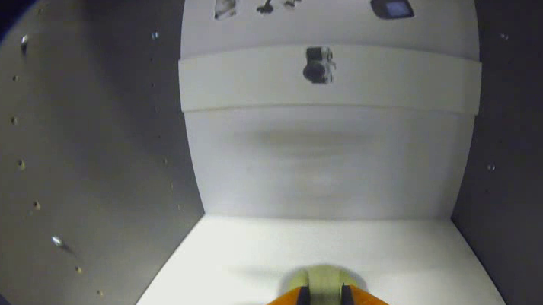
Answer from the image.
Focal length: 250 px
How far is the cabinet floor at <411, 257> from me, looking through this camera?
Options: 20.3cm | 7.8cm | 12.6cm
20.3cm
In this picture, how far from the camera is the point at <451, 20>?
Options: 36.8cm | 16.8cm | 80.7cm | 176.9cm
16.8cm
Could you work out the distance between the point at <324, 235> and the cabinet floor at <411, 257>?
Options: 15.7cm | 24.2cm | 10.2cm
10.2cm
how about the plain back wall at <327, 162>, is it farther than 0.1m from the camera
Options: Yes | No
Yes
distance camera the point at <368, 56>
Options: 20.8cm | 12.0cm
20.8cm
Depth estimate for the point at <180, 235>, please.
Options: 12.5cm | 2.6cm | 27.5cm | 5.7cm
27.5cm
